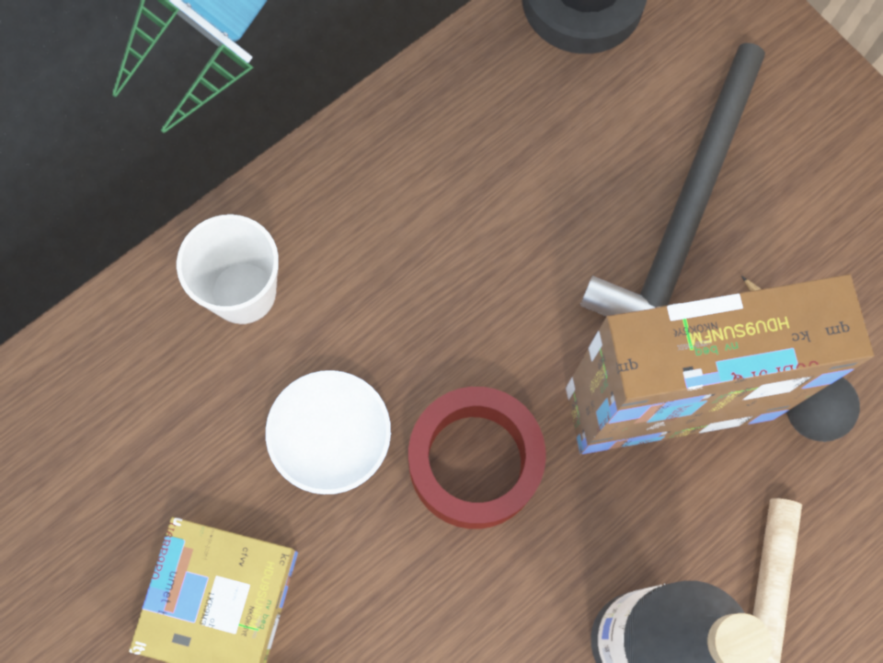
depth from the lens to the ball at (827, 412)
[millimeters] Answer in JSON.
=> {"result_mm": 884}
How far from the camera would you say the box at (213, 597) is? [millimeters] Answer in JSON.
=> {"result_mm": 849}
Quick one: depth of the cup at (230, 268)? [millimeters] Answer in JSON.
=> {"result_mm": 960}
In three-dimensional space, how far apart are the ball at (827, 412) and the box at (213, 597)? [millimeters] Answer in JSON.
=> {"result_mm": 493}
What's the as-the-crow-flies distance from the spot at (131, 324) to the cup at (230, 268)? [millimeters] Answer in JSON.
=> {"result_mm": 95}
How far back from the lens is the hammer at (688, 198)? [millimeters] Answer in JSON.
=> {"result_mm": 961}
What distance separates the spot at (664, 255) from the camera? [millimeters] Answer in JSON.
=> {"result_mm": 948}
